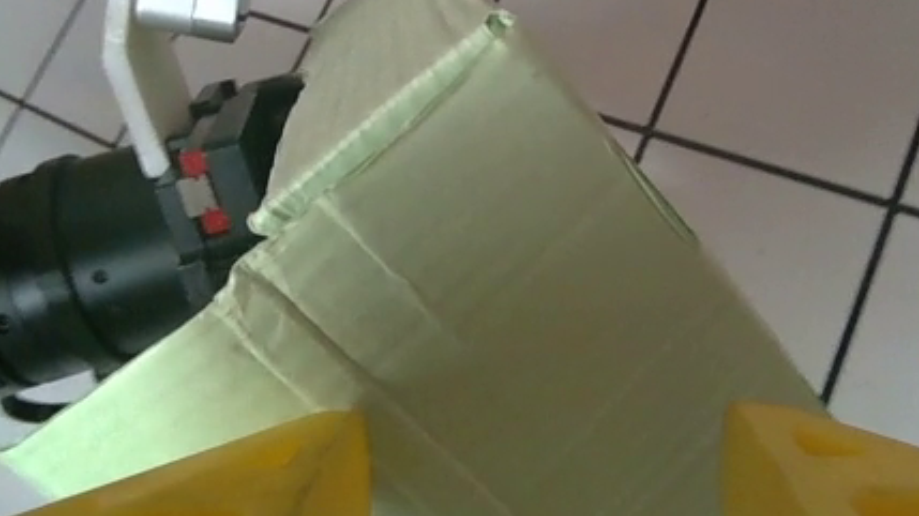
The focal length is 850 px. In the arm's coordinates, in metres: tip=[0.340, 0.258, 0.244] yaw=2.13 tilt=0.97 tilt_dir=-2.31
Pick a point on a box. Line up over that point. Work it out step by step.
Box: at (523, 302)
Spot straight below the gripper: (558, 456)
Offset right in the picture ≈ 0.001 m
Offset up in the picture ≈ 0.016 m
Picture right, in the arm's axes = (cos(yaw), sin(yaw)) = (cos(2.13), sin(2.13)) = (-0.531, 0.848)
Picture up, in the arm's axes = (-sin(yaw), cos(yaw)) = (-0.848, -0.531)
Move = offset right × picture right + offset up × picture up = 0.001 × (-0.531, 0.848) + 0.016 × (-0.848, -0.531) = (-0.014, -0.008) m
Goal = tip + move = (0.340, 0.258) + (-0.014, -0.008) = (0.326, 0.250) m
Distance to move = √((-0.014)² + (-0.008)²) = 0.016 m
Lined up to begin with (within 0.02 m)? 0.016 < 0.02, so yes
